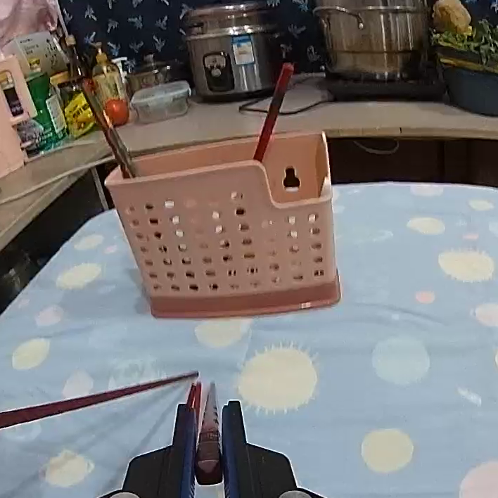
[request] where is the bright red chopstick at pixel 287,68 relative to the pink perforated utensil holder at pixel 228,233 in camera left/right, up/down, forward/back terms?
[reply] 3.8 centimetres right / 10.4 centimetres up / 9.0 centimetres back.
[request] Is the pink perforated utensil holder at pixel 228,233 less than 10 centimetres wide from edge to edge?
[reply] No.
